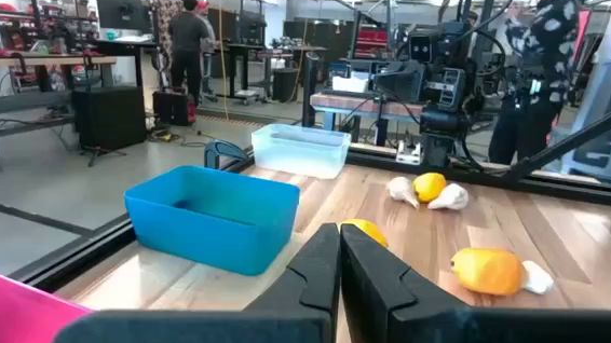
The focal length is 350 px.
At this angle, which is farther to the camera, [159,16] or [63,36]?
[159,16]

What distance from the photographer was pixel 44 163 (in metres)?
3.04

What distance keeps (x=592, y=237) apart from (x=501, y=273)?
0.28 meters

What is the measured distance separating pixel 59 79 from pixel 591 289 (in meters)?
4.32

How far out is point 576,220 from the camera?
566 millimetres

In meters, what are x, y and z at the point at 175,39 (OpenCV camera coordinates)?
(-1.575, -1.601, 4.281)

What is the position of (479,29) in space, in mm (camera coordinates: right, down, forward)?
(308, -250, 615)

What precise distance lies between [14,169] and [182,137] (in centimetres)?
154.1

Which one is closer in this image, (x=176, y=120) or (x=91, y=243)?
(x=91, y=243)

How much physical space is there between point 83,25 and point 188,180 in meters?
4.15

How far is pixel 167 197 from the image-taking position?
0.48 m

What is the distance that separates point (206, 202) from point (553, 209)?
58.4 centimetres

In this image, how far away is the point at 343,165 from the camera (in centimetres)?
72.9

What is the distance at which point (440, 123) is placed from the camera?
0.67 meters

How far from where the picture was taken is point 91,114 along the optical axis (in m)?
3.23

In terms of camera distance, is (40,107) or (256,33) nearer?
(40,107)

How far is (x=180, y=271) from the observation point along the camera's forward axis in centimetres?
38.2

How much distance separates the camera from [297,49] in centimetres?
505.2

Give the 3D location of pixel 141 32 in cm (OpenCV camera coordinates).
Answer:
(-191.3, -162.2, 413.4)

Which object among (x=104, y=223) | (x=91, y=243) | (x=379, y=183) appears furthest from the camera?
(x=104, y=223)

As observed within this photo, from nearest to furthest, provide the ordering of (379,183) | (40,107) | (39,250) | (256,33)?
(379,183) < (39,250) < (40,107) < (256,33)

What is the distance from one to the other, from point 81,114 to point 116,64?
96.8 cm

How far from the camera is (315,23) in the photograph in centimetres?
505.2
